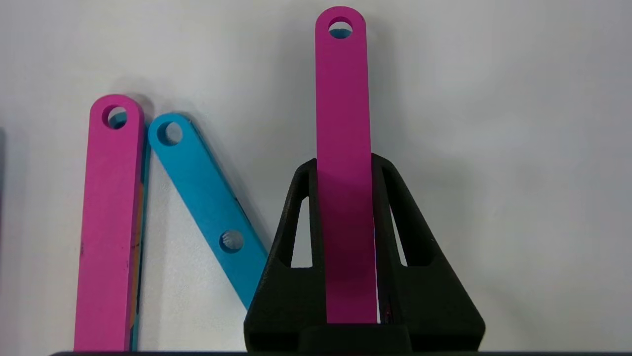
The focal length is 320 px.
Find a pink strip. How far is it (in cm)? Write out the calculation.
Location: (342, 163)
Endpoints: (317, 166), (372, 163)
Apparent size = sqrt((372 - 317)^2 + (166 - 163)^2) = 55 px
Real size ≈ 2.0 cm
Distance from the camera = focal length * real size / apparent size = 320 * 2.0 / 55 = 11.6 cm
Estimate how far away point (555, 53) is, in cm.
15.0
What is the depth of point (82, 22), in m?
0.137
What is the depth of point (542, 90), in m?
0.150
